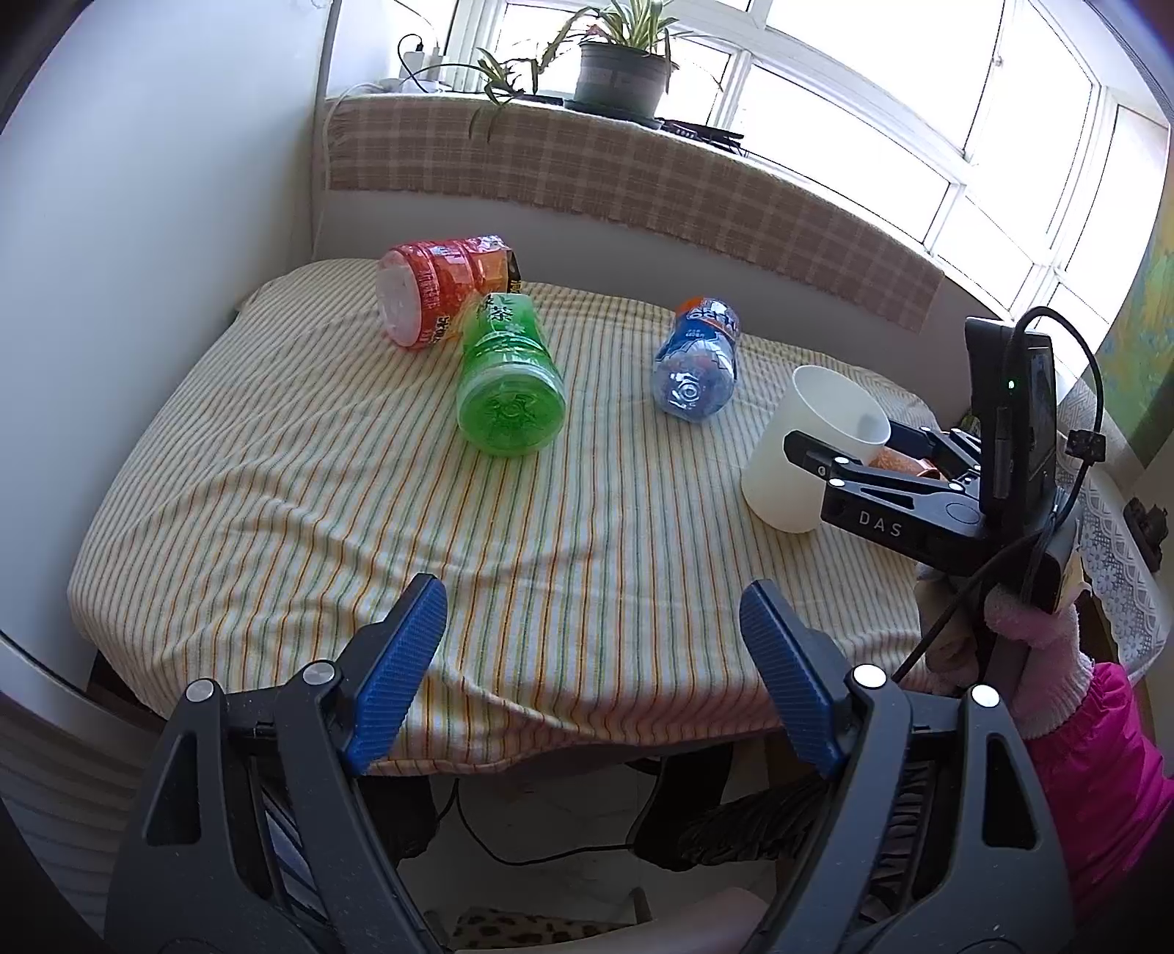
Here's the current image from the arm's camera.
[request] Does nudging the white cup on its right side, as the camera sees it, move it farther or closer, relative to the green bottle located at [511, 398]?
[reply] closer
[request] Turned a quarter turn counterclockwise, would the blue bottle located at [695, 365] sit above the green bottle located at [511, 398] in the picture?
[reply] yes
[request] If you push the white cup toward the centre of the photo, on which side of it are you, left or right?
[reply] right
